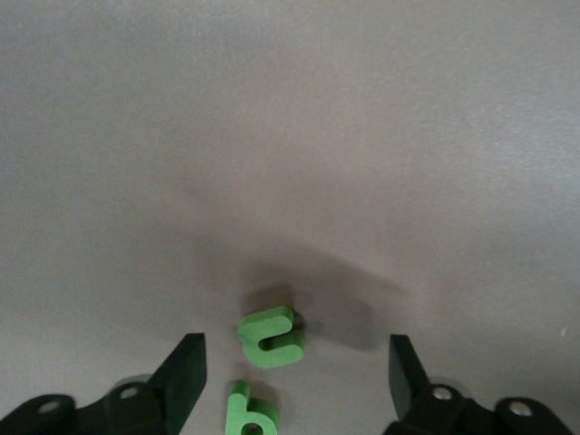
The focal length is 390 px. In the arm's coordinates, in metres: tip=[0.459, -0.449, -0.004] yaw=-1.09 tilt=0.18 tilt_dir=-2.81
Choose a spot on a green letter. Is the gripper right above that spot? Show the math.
Green letter: at (252, 418)
Spot straight below the gripper: (296, 362)
Offset right in the image ≈ -0.021 m
Offset up in the image ≈ -0.030 m
Image right, in the arm's axes = (cos(yaw), sin(yaw)) = (cos(-1.09), sin(-1.09)) = (0.462, -0.887)
Image up, in the arm's axes = (-sin(yaw), cos(yaw)) = (0.887, 0.462)
Move = offset right × image right + offset up × image up = -0.021 × (0.462, -0.887) + (-0.030) × (0.887, 0.462) = (-0.036, 0.005) m
Goal = tip + move = (0.459, -0.449) + (-0.036, 0.005) = (0.423, -0.444) m
Length of the move = √((-0.036)² + 0.005²) = 0.036 m
Lined up (within 0.02 m)? 0.036 ≥ 0.02, so no
